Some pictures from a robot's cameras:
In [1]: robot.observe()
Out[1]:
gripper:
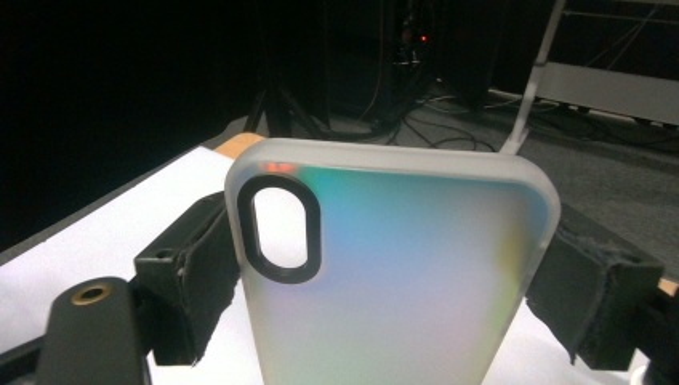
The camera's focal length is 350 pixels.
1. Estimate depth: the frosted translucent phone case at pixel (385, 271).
0.08 meters
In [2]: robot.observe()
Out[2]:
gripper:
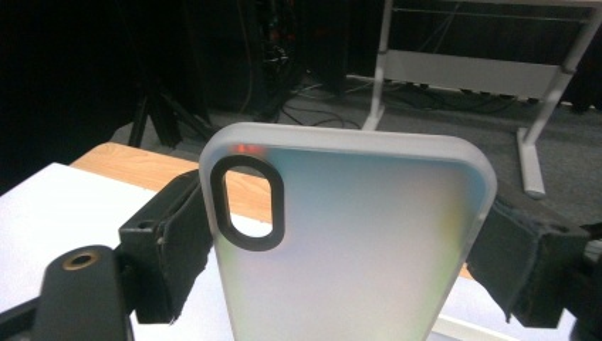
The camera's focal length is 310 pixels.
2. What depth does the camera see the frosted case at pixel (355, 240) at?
0.08 meters
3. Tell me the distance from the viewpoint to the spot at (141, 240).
0.07 meters
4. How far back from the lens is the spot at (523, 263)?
0.07 meters
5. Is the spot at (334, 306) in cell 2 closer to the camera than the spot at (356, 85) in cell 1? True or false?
True
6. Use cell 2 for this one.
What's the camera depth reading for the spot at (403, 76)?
1.52 meters
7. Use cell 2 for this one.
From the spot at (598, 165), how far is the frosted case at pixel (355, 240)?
1.86 meters
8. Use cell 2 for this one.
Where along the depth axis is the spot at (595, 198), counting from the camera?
1.25 meters
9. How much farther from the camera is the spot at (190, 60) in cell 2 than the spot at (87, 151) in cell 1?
0.22 meters
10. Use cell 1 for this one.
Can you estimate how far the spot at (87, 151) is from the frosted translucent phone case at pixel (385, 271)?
1.26 meters
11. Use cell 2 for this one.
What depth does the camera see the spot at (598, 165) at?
1.38 meters
